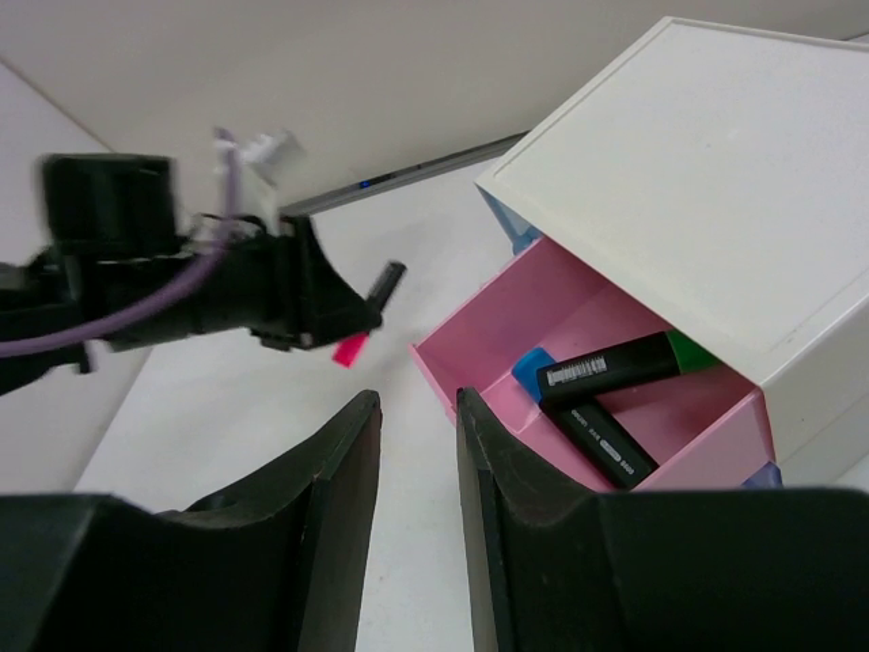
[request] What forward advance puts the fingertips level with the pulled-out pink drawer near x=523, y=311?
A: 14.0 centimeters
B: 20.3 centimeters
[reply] A
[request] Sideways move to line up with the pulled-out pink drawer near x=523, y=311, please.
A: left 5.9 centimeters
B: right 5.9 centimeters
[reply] B
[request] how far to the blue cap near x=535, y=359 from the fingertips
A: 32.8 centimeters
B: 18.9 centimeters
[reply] B
